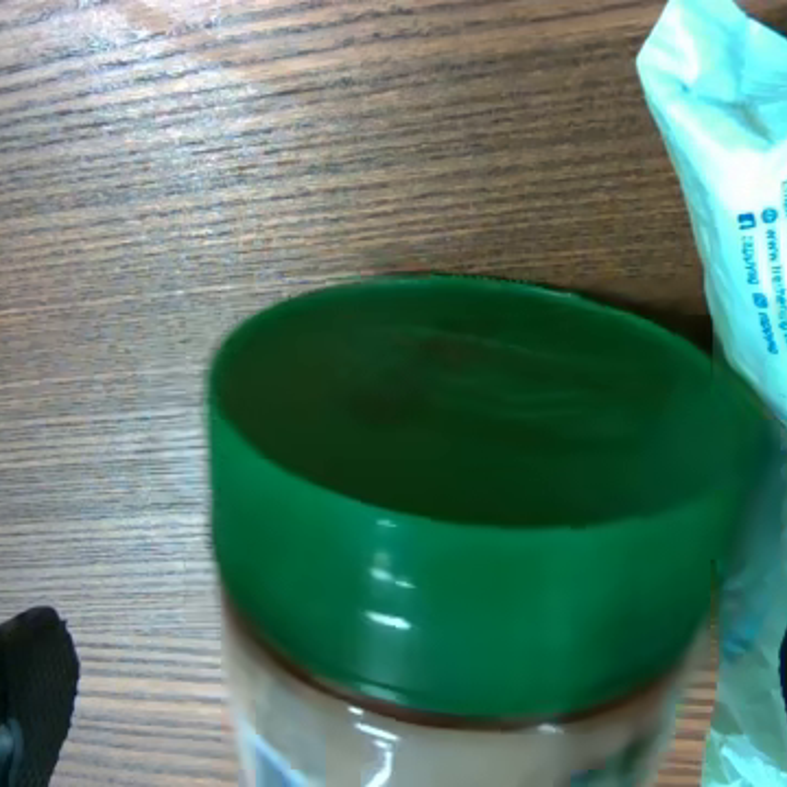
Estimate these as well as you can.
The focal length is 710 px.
Q1. Where does the green lid sit laterally compared with the fingertips? In cm, please. Reply in plain English.
A1. Just about 0.8 cm right.

Q2. Need depth of the green lid from the camera. In cm, please. Reply in plain English.
A2. I'd say 8.4 cm.

